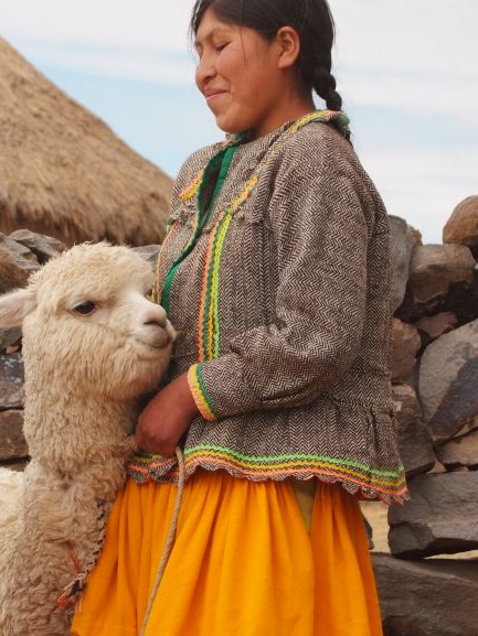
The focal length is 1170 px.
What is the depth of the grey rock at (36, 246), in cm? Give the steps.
Edge pixels: (8, 235), (66, 248)
Real size ≈ 22.1 cm
Apparent size = √((66 - 8)² + (248 - 235)²) = 59 px
Distance = focal length · real size / apparent size = 1170 · 22.1 / 59 = 438.3 cm
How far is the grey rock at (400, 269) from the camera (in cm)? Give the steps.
Edge pixels: (392, 214), (395, 311)
Real size ≈ 32.2 cm
Apparent size = √((395 - 392)² + (311 - 214)²) = 97 px
Distance = focal length · real size / apparent size = 1170 · 32.2 / 97 = 388.4 cm
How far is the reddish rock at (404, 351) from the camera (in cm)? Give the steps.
Edge pixels: (399, 318), (397, 383)
Real size ≈ 21.7 cm
Apparent size = √((399 - 397)² + (383 - 318)²) = 65 px
Distance = focal length · real size / apparent size = 1170 · 21.7 / 65 = 390.6 cm
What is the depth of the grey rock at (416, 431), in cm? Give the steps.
Edge pixels: (395, 384), (424, 473)
Real size ≈ 30.7 cm
Apparent size = √((424 - 395)² + (473 - 384)²) = 94 px
Distance = focal length · real size / apparent size = 1170 · 30.7 / 94 = 382.1 cm
